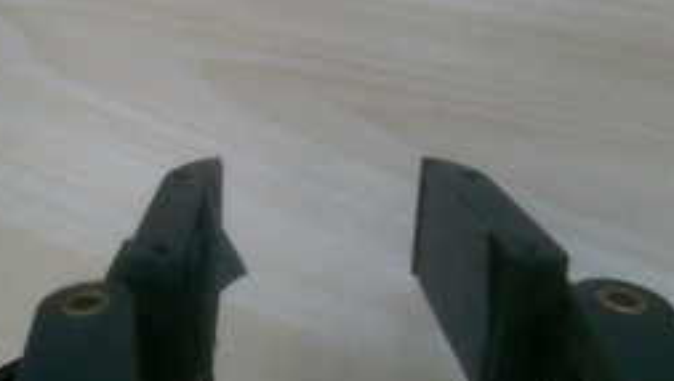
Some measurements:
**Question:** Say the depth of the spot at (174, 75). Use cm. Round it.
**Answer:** 17 cm.

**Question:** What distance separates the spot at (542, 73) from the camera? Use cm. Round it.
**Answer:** 16 cm.

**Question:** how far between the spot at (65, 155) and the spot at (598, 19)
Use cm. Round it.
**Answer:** 16 cm.

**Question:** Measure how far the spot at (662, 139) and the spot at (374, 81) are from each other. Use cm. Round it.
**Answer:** 7 cm.

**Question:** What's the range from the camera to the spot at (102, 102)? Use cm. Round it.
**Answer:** 17 cm.

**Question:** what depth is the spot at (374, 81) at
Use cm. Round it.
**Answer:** 17 cm.

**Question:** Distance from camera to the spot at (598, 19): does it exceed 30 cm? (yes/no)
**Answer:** No.

